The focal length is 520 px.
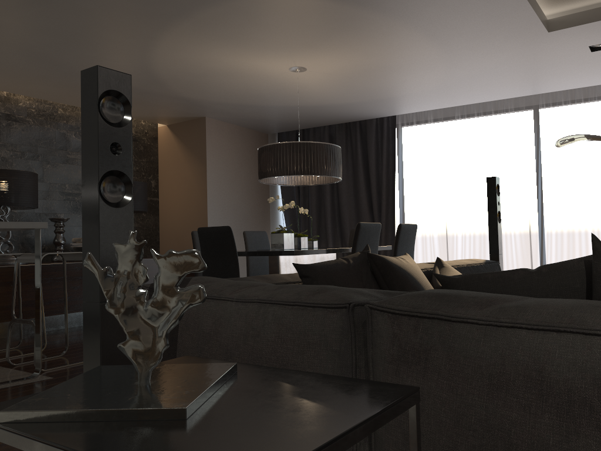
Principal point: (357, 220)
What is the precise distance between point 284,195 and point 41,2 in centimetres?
485

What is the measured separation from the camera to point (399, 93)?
5949 mm

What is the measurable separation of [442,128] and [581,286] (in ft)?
20.2

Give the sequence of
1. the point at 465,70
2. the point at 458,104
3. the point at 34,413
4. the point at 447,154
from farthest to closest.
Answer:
the point at 447,154 → the point at 458,104 → the point at 465,70 → the point at 34,413

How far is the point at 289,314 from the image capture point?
134cm

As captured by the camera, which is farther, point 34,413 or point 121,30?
point 121,30

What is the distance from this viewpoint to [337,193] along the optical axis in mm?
7711

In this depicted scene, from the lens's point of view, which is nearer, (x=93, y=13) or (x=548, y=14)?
(x=93, y=13)

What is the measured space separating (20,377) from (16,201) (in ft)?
7.99

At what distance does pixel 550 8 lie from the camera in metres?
4.26

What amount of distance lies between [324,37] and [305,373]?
3.72 metres

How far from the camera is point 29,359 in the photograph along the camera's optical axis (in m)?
3.91

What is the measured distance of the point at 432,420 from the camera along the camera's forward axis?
100 cm

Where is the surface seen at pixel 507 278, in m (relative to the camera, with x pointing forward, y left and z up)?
(1.28, -0.37, -0.14)

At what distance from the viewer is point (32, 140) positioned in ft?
19.1

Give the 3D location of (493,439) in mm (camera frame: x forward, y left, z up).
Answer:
(906, -239, -384)

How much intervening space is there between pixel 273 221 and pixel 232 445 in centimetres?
740

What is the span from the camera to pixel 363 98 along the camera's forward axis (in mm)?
6098

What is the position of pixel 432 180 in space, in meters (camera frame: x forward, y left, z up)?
(7.21, -1.06, 0.56)

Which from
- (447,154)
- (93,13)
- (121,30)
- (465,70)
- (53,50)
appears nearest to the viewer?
(93,13)

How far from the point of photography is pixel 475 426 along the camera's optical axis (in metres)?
0.93

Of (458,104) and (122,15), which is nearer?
(122,15)

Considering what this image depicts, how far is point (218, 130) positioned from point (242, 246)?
1.64 meters
